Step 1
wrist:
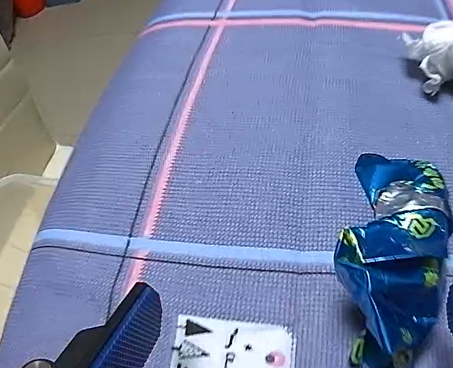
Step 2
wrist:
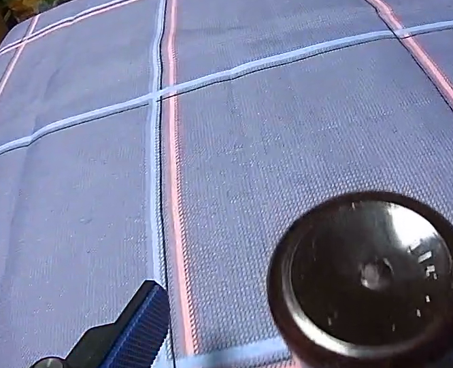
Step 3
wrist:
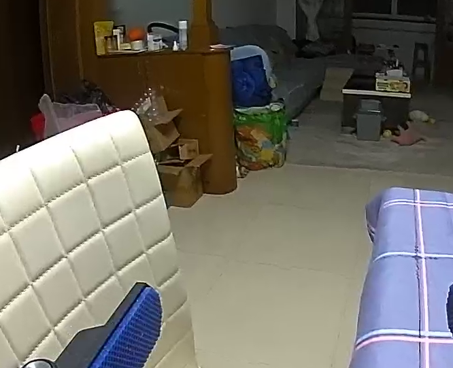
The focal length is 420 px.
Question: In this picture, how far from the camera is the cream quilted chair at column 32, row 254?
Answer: 0.423 m

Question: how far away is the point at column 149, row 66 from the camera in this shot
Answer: 2.403 m

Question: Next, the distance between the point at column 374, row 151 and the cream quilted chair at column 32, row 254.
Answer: 3.006 m

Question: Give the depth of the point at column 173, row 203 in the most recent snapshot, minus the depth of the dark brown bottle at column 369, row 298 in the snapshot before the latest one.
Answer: 2.367 m

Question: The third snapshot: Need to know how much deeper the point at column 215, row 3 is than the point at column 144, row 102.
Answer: 1.771 m

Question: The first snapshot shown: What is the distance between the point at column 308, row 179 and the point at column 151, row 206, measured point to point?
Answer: 0.069 m

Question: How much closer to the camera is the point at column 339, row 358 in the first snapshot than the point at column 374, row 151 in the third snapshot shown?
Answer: 2.956 m

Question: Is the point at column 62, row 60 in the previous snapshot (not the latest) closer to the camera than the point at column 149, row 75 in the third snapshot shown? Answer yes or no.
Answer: yes

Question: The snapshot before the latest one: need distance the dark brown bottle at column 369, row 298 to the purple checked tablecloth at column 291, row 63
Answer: 0.185 m

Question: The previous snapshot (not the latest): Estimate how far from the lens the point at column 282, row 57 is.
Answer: 0.242 m

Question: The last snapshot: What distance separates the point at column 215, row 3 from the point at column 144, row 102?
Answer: 2.302 m

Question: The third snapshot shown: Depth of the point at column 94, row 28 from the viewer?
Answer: 2.457 m

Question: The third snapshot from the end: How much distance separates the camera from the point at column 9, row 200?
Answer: 0.426 m

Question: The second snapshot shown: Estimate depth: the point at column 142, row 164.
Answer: 0.213 m

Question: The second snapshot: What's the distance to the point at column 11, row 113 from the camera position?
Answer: 0.287 m

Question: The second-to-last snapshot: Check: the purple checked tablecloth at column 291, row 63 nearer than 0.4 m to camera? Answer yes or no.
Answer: yes

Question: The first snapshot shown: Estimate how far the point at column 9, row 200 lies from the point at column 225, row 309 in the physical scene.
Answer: 0.372 m

